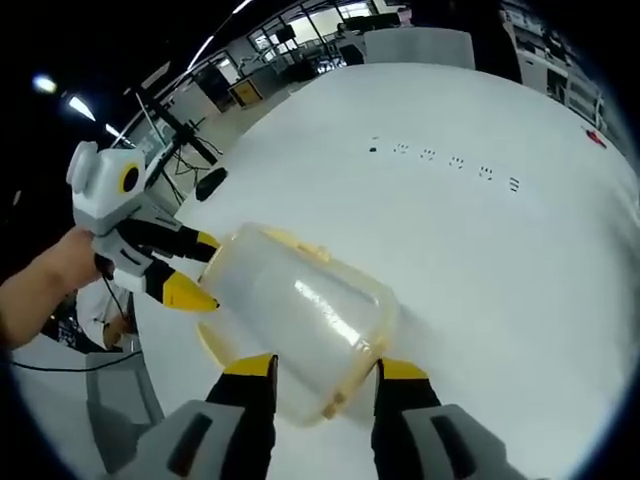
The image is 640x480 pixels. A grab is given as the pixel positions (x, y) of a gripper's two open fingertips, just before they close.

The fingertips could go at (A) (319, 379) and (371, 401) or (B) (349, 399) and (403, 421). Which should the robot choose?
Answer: A

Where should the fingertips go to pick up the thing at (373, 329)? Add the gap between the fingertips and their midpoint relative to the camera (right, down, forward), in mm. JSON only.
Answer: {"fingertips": [[318, 379], [375, 400]], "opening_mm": 52, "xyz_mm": [21, 113, 150]}

